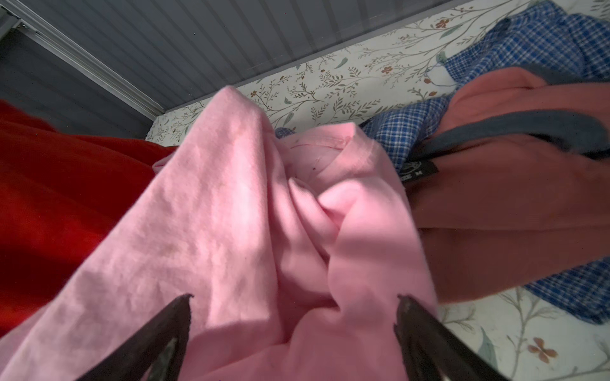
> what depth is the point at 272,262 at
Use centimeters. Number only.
12.0
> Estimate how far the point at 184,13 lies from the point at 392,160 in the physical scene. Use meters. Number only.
0.547
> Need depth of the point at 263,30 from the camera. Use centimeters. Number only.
45.9
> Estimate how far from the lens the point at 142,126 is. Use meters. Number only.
0.791
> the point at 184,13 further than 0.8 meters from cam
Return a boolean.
False
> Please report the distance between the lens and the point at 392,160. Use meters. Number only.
0.160
